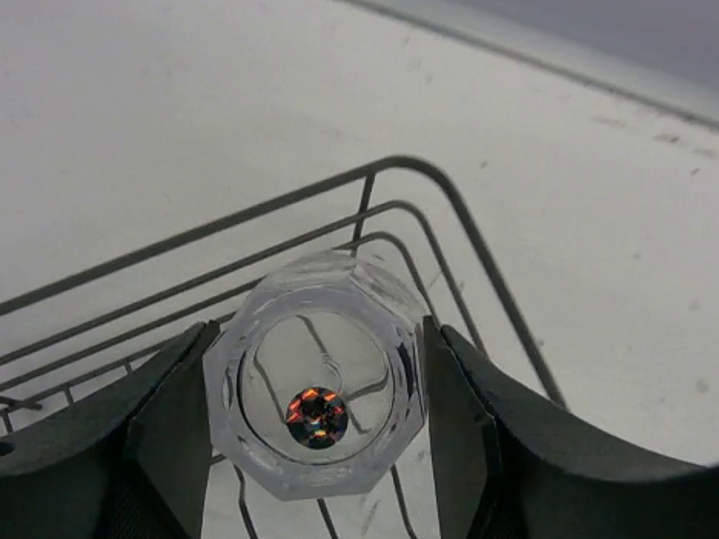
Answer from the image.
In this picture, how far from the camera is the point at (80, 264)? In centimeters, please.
31.9

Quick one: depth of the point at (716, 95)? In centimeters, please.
38.2

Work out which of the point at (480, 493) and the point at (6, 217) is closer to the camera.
point at (480, 493)

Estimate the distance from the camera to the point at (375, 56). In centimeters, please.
36.2

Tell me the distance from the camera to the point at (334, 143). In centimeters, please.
34.8

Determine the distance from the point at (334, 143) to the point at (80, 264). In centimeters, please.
15.5

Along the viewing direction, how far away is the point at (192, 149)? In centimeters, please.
33.9

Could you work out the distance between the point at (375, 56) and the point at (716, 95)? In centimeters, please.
22.1

